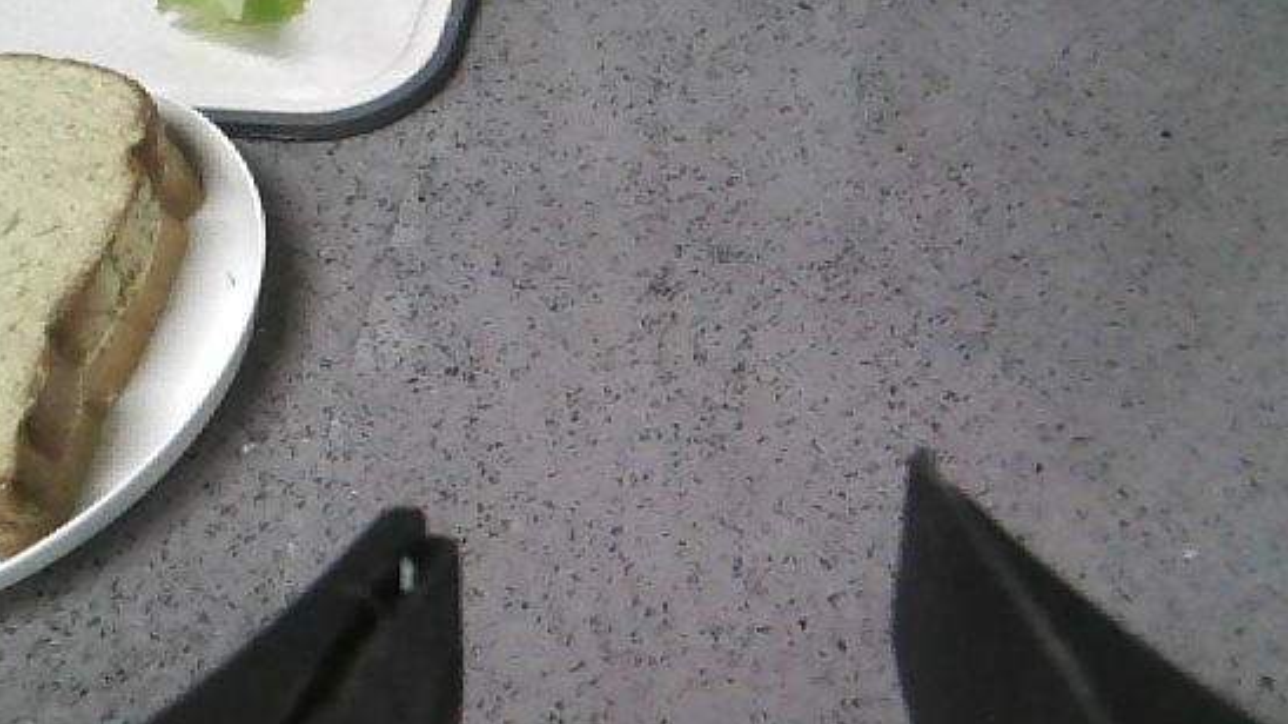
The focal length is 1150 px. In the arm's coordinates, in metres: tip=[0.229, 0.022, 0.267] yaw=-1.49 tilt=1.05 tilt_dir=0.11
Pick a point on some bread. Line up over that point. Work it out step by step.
Bread: at (52, 193)
Spot straight below the gripper: below the picture
Error right in the picture ≈ -0.170 m
Error up in the picture ≈ 0.166 m
Picture right, in the arm's axes = (cos(yaw), sin(yaw)) = (cos(-1.49), sin(-1.49)) = (0.081, -0.997)
Picture up, in the arm's axes = (-sin(yaw), cos(yaw)) = (0.997, 0.081)
Move = error right × picture right + error up × picture up = -0.170 × (0.081, -0.997) + 0.166 × (0.997, 0.081) = (0.152, 0.183) m
New position = tip + move = (0.229, 0.022) + (0.152, 0.183) = (0.381, 0.205) m
Length of the move = √(0.152² + 0.183²) = 0.238 m
Lined up before moving (within 0.02 m)? 0.238 ≥ 0.02, so no
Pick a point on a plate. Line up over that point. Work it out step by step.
Plate: at (198, 342)
Spot straight below the gripper: below the picture
Error right in the picture ≈ -0.138 m
Error up in the picture ≈ 0.141 m
Picture right, in the arm's axes = (cos(yaw), sin(yaw)) = (cos(-1.49), sin(-1.49)) = (0.081, -0.997)
Picture up, in the arm's axes = (-sin(yaw), cos(yaw)) = (0.997, 0.081)
Move = error right × picture right + error up × picture up = -0.138 × (0.081, -0.997) + 0.141 × (0.997, 0.081) = (0.129, 0.149) m
New position = tip + move = (0.229, 0.022) + (0.129, 0.149) = (0.358, 0.171) m
Length of the move = √(0.129² + 0.149²) = 0.197 m
Lined up before moving (within 0.02 m)? 0.197 ≥ 0.02, so no
